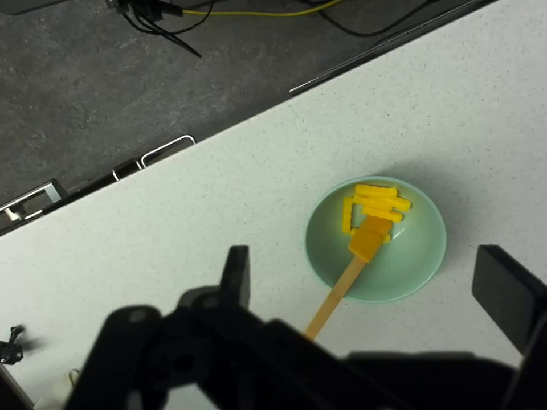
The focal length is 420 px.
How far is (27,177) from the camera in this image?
1.670 meters

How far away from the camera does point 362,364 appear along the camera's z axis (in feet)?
0.306

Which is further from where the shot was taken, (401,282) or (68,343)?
(68,343)

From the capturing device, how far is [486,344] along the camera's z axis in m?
0.616

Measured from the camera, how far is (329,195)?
0.509 metres

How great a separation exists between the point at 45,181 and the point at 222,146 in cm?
137.0

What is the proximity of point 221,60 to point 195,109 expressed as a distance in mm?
192

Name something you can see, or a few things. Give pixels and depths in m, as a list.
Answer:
- blue bowl (408, 262): 0.525 m

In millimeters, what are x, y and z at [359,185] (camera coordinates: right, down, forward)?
(110, -25, 528)

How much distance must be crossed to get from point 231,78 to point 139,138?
1.357 feet

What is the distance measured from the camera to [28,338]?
762 mm

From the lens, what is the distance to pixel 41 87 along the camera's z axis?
152.1 centimetres

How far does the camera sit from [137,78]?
1455 mm

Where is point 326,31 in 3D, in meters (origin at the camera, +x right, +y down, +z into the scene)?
(0.165, -0.545, 1.308)

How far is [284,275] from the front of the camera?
63.2 cm

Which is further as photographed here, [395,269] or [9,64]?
[9,64]

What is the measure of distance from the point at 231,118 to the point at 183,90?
187 millimetres

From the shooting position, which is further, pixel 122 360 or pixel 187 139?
pixel 187 139
